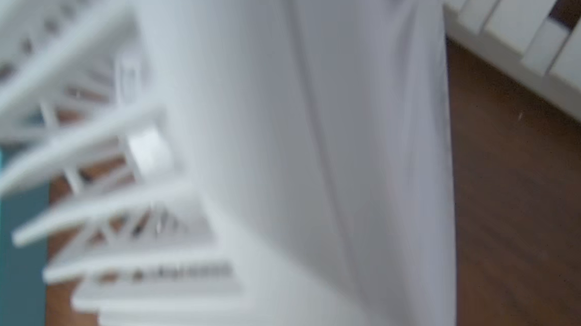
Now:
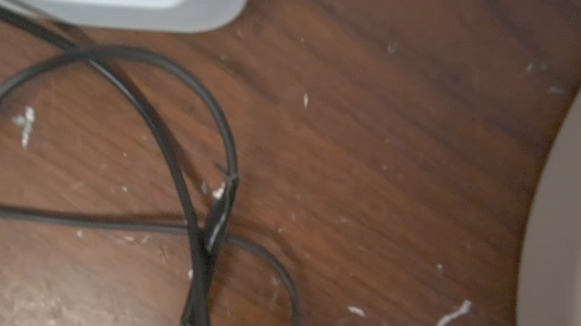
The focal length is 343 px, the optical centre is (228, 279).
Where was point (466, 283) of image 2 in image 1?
out of view
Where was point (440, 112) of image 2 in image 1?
out of view
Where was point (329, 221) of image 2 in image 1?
out of view
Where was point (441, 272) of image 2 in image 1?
out of view
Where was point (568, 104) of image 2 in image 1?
out of view
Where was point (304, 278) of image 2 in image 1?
out of view
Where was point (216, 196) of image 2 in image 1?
out of view
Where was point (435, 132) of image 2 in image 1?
out of view
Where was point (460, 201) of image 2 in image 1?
out of view
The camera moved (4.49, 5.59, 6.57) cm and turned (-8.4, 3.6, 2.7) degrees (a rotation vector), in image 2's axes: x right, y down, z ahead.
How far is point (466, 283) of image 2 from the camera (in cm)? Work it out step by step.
In image 1: out of view, so can't triangulate
Depth ≈ 11.0 cm
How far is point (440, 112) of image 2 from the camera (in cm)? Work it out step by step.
In image 1: out of view, so can't triangulate
Depth ≈ 10.2 cm
